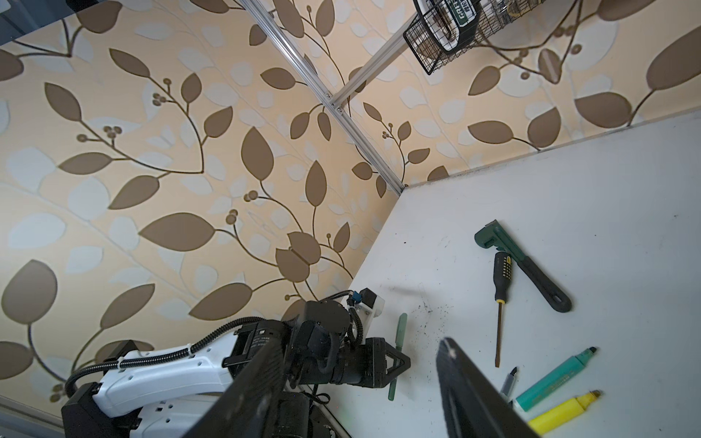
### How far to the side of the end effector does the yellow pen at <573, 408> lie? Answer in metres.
0.253 metres right, approximately.

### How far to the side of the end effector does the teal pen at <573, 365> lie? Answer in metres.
0.273 metres right, approximately.

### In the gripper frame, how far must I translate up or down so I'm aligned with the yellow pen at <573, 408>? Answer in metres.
You'd move 0.235 metres down.

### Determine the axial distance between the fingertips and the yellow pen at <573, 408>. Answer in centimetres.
I'd say 9.6 centimetres.

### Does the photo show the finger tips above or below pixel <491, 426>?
In the photo, the finger tips are above pixel <491, 426>.

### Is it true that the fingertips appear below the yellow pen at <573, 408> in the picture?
No.

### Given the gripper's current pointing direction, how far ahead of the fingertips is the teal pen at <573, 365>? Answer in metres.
Estimated 0.131 metres.

